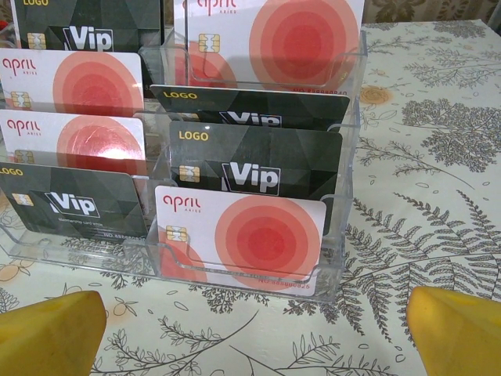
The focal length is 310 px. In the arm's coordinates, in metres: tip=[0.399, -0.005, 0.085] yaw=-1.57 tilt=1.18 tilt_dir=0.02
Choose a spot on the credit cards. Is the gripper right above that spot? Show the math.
Credit cards: pixel (250, 235)
Going straight down, the gripper lands at: (261, 361)
Error right in the image ≈ -0.004 m
Error up in the image ≈ 0.050 m
Image right, in the arm's axes = (cos(yaw), sin(yaw)) = (cos(-1.57), sin(-1.57)) = (0.001, -1.000)
Image up, in the arm's axes = (-sin(yaw), cos(yaw)) = (1.000, 0.001)
Move = error right × image right + error up × image up = -0.004 × (0.001, -1.000) + 0.050 × (1.000, 0.001) = (0.050, 0.004) m
Target = tip + move = (0.399, -0.005) + (0.050, 0.004) = (0.449, -0.001) m
Length of the move = √(0.050² + 0.004²) = 0.050 m
Lined up (within 0.02 m)? 0.050 ≥ 0.02, so no
